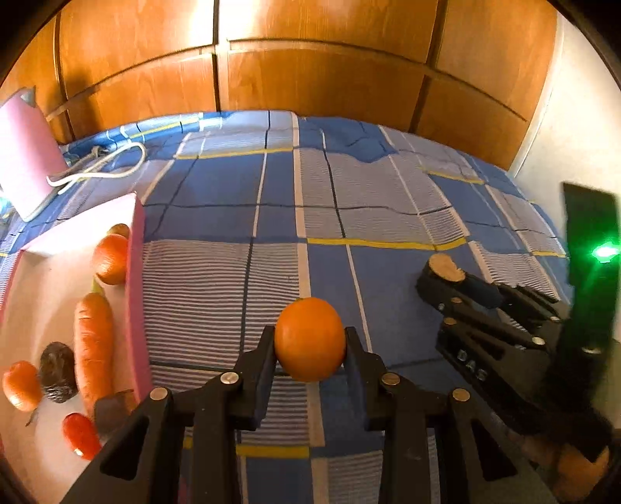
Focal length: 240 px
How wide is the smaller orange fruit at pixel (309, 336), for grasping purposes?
A gripper closing on the smaller orange fruit at pixel (309, 336) needs an opening of about 3.2 cm.

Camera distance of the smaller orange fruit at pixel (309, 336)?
In camera coordinates, the smaller orange fruit at pixel (309, 336) has a depth of 9.9 cm.

